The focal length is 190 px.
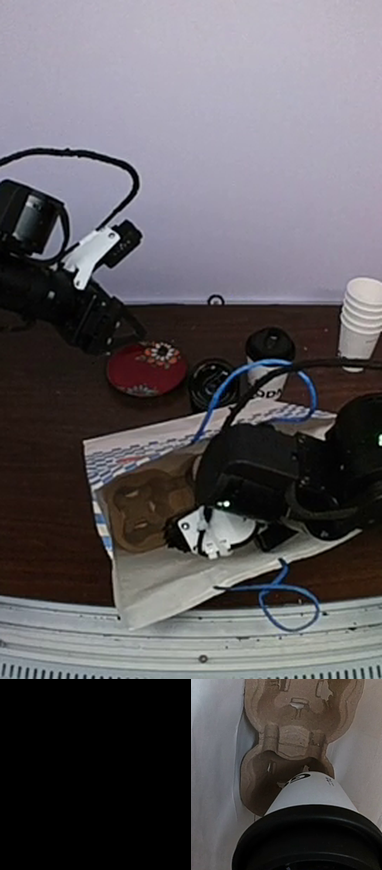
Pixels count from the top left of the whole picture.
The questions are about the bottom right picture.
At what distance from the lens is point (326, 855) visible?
0.216 ft

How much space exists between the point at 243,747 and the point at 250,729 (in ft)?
0.081

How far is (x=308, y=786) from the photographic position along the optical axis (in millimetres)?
125

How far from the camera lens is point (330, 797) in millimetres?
106

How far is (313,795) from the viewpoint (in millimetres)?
105

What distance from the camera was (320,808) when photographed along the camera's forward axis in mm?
79

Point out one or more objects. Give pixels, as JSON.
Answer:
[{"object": "cup", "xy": [311, 801]}, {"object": "carrier", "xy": [297, 682]}]

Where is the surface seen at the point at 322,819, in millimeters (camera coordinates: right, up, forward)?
(14, -18, 75)

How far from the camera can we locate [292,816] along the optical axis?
77 mm

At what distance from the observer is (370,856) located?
7.0 centimetres

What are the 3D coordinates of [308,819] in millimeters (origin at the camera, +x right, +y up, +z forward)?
(9, -18, 76)

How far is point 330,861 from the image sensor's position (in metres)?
0.067
